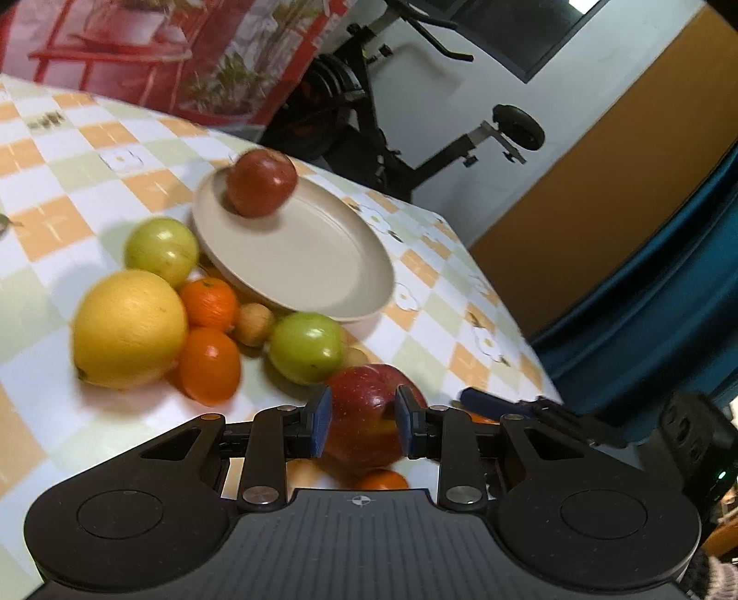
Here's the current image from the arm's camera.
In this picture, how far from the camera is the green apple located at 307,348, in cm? Roughly 19.5 cm.
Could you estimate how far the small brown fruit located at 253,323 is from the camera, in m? Roughly 0.200 m.
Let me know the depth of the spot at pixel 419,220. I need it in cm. Roughly 56.0 cm.
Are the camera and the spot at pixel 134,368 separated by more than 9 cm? Yes.
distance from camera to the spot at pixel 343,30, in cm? Roughly 100.6 cm.
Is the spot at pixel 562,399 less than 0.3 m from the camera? No.
